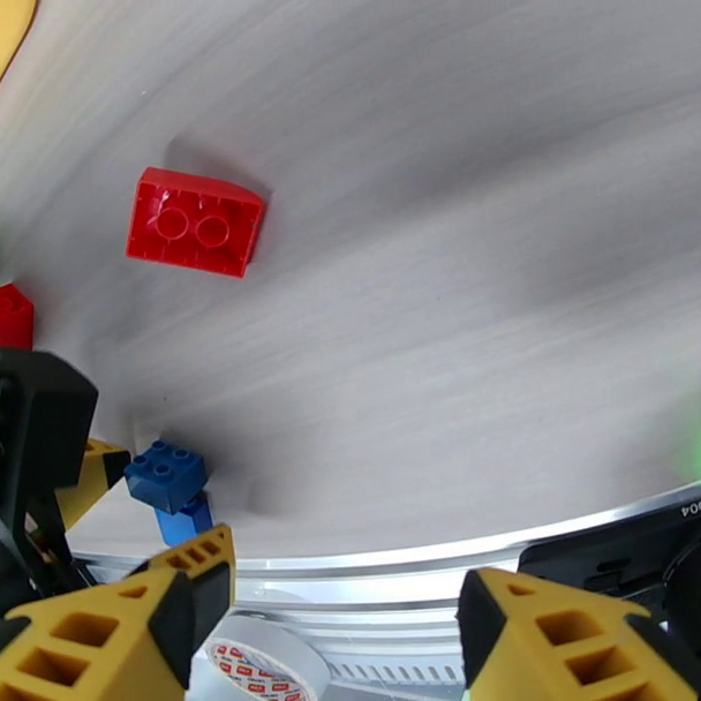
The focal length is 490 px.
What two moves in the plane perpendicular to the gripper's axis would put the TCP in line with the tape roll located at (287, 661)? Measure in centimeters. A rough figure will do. Aligning the claw with the tape roll located at (287, 661) in the gripper's own frame takes 3 centimeters to the left and 21 centimeters down.
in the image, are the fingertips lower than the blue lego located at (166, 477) Yes.
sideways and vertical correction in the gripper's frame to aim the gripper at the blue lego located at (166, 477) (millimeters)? It's 84 millimeters to the left and 71 millimeters down in the gripper's frame.
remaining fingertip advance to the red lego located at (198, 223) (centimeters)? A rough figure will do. 12 centimeters in the pointing direction.
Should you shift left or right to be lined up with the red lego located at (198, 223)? Left for the red lego located at (198, 223).
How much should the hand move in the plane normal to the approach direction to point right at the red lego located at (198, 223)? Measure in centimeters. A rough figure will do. In gripper coordinates, pointing the fingers straight at the red lego located at (198, 223) calls for a shift of 5 centimeters to the left and 5 centimeters up.
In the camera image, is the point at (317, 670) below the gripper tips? Yes.
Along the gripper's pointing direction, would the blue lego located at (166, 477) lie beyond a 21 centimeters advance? No.
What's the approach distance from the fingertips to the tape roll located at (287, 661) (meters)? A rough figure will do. Roughly 0.09 meters ahead of the tips.
